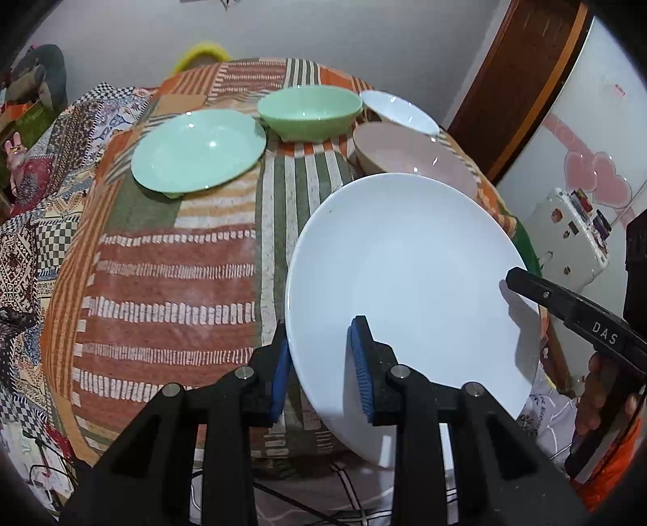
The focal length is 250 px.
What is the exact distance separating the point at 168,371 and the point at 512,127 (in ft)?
7.26

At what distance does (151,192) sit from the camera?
0.22 metres

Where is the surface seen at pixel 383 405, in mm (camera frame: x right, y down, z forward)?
(18, 43, 64)

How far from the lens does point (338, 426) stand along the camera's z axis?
0.09m

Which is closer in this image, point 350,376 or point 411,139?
point 350,376

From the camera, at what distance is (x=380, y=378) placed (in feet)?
0.24

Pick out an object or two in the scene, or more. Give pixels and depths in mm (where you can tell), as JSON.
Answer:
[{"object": "green plate", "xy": [196, 150], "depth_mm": 271}, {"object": "striped patchwork cloth", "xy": [170, 275], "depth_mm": 185}, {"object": "white bowl", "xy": [398, 111], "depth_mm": 377}, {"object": "small white appliance", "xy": [566, 239]}, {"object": "wooden door", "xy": [522, 77]}, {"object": "large white plate", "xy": [409, 291], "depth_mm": 146}]

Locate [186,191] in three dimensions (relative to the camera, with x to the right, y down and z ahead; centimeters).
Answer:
(-14.1, -7.2, 21.9)

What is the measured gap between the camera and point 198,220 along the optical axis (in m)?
0.21

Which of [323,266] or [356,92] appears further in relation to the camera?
[356,92]

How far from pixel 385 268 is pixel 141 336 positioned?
0.19 m

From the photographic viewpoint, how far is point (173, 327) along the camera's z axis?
6.56 inches

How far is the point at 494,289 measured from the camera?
0.513ft

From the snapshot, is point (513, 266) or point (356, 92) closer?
point (513, 266)

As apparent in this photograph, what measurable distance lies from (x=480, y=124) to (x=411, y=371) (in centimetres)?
229.6

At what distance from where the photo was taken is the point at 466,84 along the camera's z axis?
1.52 metres

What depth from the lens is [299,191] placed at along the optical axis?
0.24 metres

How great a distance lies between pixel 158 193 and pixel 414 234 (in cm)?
26.1
